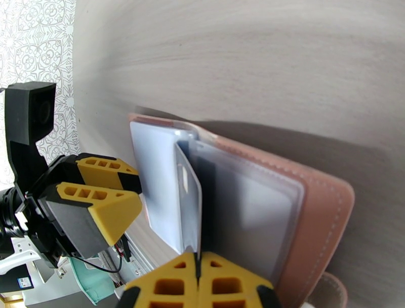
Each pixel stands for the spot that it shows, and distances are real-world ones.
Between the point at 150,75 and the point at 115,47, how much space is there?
0.082m

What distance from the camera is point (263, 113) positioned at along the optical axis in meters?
0.076

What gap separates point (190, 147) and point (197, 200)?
0.027 meters

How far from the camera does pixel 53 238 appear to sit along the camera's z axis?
0.127 metres

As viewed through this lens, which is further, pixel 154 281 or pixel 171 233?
pixel 171 233

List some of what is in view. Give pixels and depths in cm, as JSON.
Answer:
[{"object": "pinkish-brown card holder", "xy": [315, 202], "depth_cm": 5.6}, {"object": "black credit card marked VIP", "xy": [189, 202], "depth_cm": 9.9}]

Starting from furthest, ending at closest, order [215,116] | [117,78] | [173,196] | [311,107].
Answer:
1. [117,78]
2. [173,196]
3. [215,116]
4. [311,107]

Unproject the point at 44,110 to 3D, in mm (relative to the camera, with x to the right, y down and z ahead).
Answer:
(-119, -35, 124)

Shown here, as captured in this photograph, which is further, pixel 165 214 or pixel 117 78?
pixel 117 78

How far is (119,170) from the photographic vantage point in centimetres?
16.9

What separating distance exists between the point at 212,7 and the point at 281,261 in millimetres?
111

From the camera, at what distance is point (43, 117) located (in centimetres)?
12.5

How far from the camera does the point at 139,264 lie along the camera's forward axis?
1.010 feet

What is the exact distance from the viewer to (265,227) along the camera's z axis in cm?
7.4

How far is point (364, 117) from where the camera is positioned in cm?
4.7

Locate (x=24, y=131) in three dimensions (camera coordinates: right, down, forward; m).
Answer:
(-0.127, -0.018, 0.109)

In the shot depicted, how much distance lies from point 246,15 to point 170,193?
0.102m

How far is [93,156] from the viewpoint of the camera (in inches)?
7.19
